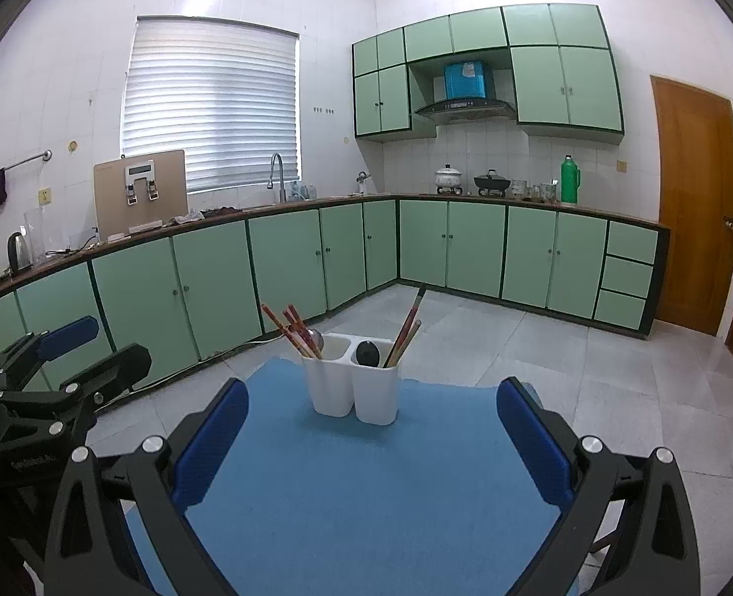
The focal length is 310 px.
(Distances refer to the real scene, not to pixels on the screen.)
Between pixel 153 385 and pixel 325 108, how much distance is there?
8.106ft

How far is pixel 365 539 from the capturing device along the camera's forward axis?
0.870ft

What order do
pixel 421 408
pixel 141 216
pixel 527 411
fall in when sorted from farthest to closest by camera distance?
pixel 141 216, pixel 421 408, pixel 527 411

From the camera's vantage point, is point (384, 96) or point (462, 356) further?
point (384, 96)

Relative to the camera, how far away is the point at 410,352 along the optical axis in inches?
63.03

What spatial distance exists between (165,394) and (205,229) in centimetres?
86.1

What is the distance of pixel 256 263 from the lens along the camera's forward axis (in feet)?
5.228

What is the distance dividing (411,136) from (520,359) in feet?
7.256

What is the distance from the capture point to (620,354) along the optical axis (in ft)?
4.293

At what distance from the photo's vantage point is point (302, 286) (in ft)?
6.087

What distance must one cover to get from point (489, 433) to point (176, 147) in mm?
2148

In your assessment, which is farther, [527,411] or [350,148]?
[350,148]

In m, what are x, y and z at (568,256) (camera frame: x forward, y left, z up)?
(1.656, -1.322, 0.269)

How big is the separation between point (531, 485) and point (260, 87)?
2586mm

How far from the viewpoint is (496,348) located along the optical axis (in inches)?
61.68

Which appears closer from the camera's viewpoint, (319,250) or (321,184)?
(319,250)

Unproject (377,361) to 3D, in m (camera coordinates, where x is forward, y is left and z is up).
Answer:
(0.440, -0.017, -0.094)

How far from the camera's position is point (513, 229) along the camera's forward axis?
187.5 cm

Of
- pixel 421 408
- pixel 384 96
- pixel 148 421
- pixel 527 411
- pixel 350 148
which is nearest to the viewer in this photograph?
pixel 527 411

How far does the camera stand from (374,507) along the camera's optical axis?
1.013 ft

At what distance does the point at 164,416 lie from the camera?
1.090 meters

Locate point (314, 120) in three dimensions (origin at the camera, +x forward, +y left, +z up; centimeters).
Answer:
(224.1, 44.9, 150.9)

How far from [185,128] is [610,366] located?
116.29 inches
